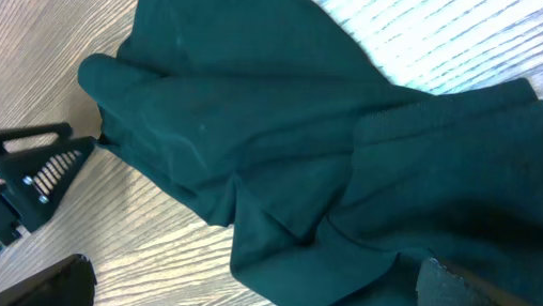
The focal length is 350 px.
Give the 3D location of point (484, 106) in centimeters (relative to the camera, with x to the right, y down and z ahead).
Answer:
(11.8, -2.6, 19.7)

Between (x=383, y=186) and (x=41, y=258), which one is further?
(x=41, y=258)

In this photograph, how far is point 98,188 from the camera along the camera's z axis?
0.38 meters

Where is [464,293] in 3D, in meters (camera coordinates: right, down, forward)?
(0.042, 0.031, 0.078)

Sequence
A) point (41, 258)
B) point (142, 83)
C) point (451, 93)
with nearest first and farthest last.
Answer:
point (451, 93) → point (142, 83) → point (41, 258)

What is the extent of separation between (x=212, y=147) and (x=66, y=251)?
0.30m

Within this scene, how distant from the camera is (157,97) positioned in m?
0.28

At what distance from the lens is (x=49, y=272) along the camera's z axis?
0.254ft

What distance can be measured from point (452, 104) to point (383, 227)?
8.3 cm

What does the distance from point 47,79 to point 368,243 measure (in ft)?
1.32

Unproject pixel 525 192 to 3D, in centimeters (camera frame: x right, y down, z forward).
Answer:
(13.4, 2.1, 18.8)

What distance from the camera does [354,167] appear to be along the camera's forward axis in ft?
0.74

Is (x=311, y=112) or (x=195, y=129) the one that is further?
(x=195, y=129)

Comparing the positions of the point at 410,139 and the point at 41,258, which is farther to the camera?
the point at 41,258

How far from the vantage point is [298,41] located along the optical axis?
24.5 centimetres

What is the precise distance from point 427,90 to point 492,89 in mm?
37

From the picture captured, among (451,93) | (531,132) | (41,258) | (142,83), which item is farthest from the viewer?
(41,258)

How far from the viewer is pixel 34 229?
0.900 ft

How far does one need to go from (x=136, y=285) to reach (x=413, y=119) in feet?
1.07

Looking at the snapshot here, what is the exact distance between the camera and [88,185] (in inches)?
15.33

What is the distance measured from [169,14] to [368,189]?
0.699 ft

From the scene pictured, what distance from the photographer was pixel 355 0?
24.0 centimetres

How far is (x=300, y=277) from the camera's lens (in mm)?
230
